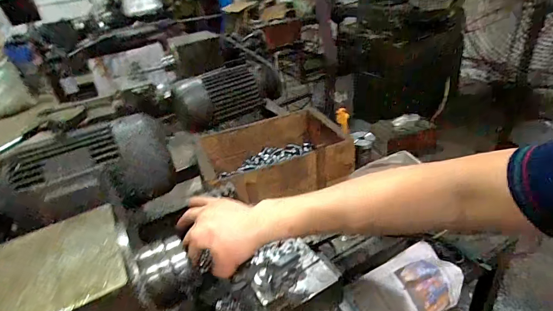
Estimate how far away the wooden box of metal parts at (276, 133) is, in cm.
88.4
